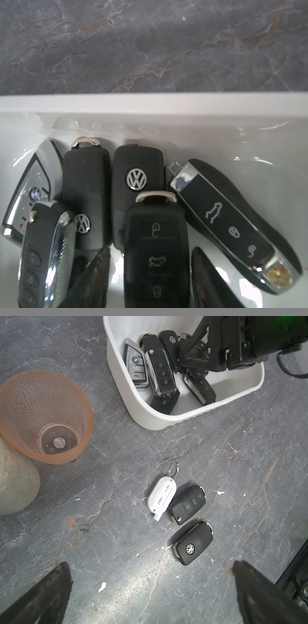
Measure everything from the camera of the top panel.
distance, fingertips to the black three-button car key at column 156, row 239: 1.6 cm
